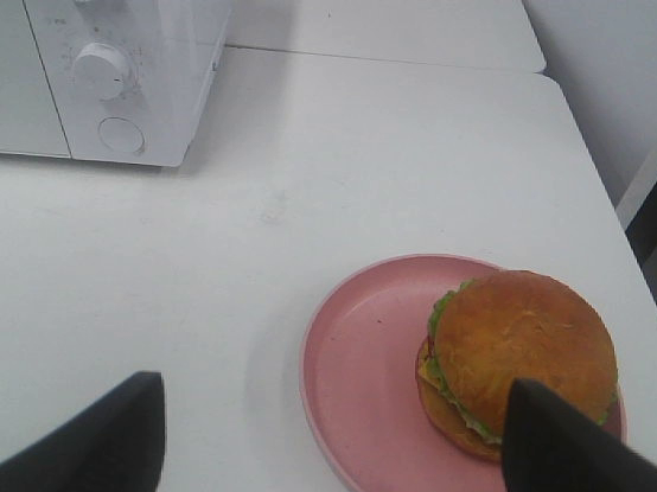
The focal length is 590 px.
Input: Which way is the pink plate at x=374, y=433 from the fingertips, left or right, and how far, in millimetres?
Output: 24 mm right
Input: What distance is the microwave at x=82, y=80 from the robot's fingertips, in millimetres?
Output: 403 mm
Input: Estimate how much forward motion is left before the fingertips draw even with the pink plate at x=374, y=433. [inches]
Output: 8.0 in
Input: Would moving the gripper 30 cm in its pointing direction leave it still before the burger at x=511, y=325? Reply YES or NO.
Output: NO
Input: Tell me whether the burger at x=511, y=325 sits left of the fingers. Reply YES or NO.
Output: NO
